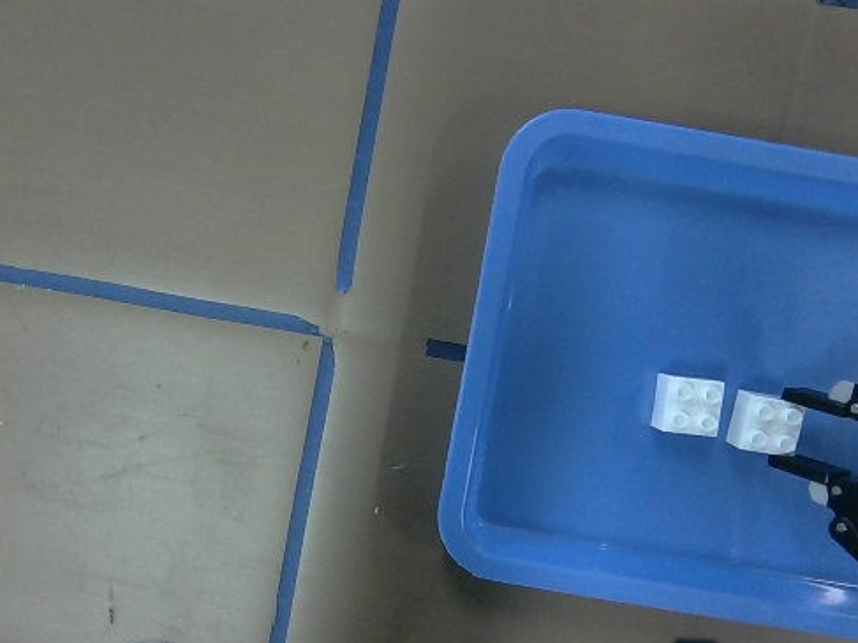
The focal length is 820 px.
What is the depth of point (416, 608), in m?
0.50
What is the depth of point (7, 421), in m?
0.49
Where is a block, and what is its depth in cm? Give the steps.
Position in the image: (687, 402)
Endpoints: (653, 401), (719, 410)
Size in the image = √((719 - 653)² + (410 - 401)²) = 67 px
Actual size ≈ 3.7 cm
Distance from the camera = focal length × actual size / size in the image = 820 × 3.7 / 67 = 45.3 cm
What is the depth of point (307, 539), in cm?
49.6
